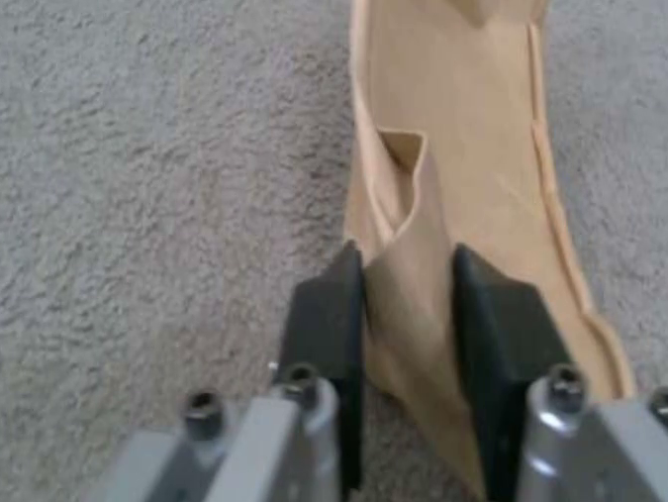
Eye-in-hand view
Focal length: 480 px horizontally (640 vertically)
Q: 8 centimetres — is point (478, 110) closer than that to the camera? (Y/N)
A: N.
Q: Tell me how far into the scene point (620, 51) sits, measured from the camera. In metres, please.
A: 0.255 metres.
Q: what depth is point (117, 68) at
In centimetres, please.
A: 21.9 centimetres.
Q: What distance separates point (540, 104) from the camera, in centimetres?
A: 19.8 centimetres.
